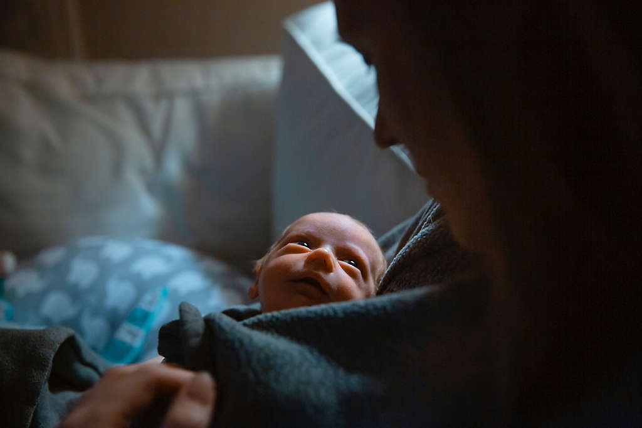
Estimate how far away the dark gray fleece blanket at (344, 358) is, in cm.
37.2
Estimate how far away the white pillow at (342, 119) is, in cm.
94.6
